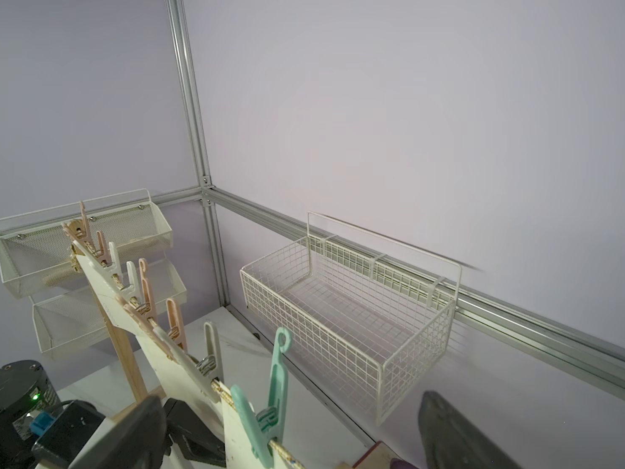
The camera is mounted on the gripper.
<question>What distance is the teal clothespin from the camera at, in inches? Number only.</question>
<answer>6.4</answer>
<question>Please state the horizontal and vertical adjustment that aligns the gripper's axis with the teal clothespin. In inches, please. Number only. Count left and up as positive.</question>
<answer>(0.5, -2.8)</answer>
